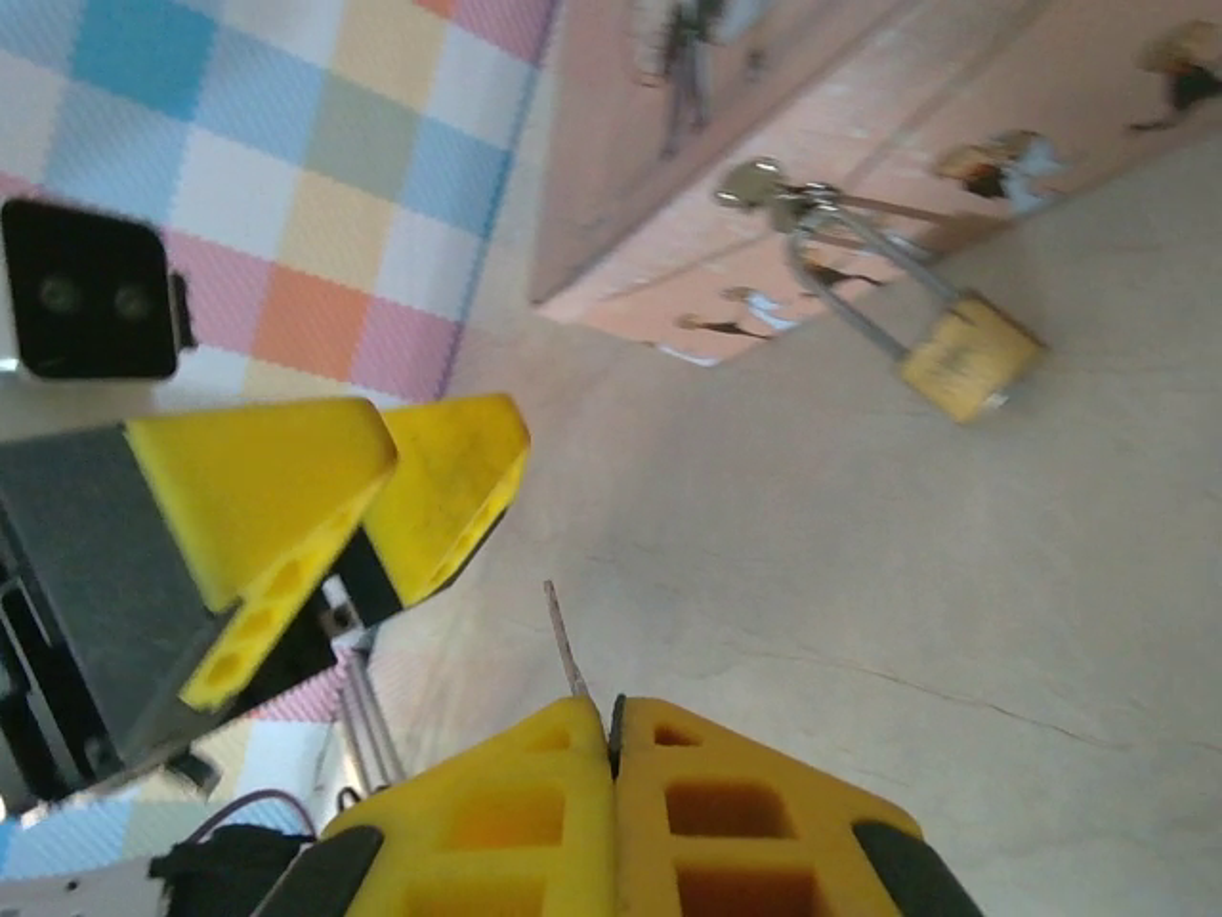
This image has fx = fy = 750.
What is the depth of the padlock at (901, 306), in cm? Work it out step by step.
Physical span ≈ 9.4 cm
Edges: (728, 174), (1009, 388)
Span in the image = √((1009 − 728)² + (388 − 174)²) = 353 px
Depth = focal length × physical span ÷ span in the image = 750 × 9.4 ÷ 353 = 20.0 cm
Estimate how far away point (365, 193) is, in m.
0.697
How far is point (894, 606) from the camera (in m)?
0.224
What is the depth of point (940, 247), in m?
0.230
